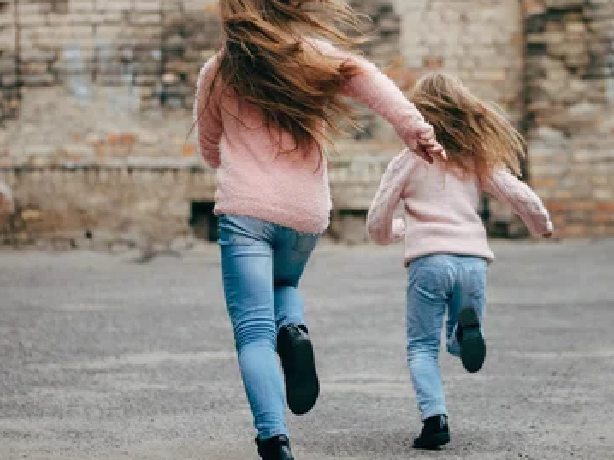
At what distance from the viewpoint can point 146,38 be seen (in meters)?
12.2

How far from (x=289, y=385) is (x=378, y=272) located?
6468mm

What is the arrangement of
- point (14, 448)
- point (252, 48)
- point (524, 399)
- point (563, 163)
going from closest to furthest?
point (252, 48) → point (14, 448) → point (524, 399) → point (563, 163)

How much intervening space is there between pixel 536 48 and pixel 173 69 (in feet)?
10.9

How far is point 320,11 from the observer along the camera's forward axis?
4.38 metres

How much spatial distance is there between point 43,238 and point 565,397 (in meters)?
7.54

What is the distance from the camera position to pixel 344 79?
13.1 ft

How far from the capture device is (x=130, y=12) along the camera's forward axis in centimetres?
1220

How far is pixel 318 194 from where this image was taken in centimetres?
408

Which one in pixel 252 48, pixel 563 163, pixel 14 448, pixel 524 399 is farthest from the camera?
pixel 563 163

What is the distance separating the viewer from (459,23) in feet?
39.9

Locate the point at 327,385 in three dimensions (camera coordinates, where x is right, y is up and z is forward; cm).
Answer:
(9, -70, 598)

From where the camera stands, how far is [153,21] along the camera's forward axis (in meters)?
12.2

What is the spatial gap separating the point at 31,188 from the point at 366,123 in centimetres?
314

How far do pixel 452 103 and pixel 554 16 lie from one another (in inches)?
292

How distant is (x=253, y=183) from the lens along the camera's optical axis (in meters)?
4.00

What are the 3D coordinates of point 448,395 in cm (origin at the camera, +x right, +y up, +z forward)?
(61, -71, 570)

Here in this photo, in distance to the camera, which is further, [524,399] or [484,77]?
[484,77]

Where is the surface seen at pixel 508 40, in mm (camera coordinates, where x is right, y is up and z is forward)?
(1857, 1747, 12193)

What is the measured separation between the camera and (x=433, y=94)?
4976mm

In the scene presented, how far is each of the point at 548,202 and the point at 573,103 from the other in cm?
94

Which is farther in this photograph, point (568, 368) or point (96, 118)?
point (96, 118)

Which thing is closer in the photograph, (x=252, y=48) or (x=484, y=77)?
(x=252, y=48)
